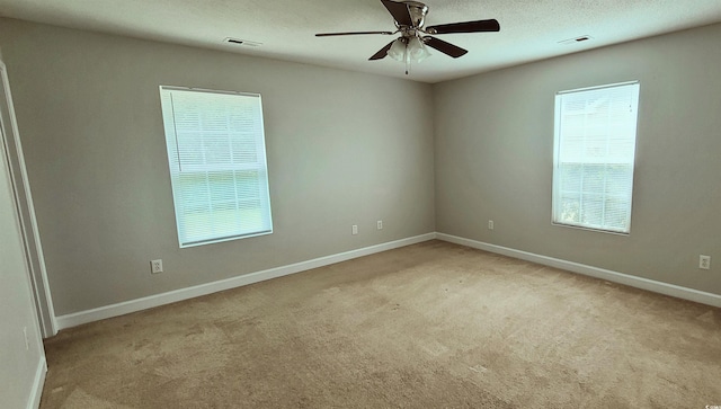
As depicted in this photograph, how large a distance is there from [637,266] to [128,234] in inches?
195

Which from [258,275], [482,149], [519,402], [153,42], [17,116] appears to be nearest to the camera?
[519,402]

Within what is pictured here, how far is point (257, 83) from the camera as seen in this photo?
3.60 metres

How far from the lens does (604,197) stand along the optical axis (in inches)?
140

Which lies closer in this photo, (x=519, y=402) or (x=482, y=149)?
(x=519, y=402)

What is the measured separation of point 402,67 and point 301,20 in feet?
6.08

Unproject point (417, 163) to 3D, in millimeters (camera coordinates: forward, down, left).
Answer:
(5160, -628, -882)

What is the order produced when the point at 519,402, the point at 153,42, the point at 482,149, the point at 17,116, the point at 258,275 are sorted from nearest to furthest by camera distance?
1. the point at 519,402
2. the point at 17,116
3. the point at 153,42
4. the point at 258,275
5. the point at 482,149

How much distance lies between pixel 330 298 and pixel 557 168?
9.88ft

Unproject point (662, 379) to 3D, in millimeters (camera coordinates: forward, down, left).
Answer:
(2010, 1054, -1825)

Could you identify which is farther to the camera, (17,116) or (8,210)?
(17,116)

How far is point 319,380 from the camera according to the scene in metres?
2.10

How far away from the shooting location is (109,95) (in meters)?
2.88

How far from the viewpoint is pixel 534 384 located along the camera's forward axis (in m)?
2.00

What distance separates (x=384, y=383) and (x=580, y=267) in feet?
9.66

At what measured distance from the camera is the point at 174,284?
3312 mm

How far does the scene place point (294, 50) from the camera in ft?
10.9

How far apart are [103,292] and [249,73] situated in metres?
2.51

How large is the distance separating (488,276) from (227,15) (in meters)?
3.52

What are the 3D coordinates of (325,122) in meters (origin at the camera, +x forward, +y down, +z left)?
(4.12, -1.02, 0.44)

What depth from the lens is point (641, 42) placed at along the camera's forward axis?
314 cm

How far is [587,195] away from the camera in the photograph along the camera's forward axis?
3.69 metres

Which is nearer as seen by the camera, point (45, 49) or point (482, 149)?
point (45, 49)
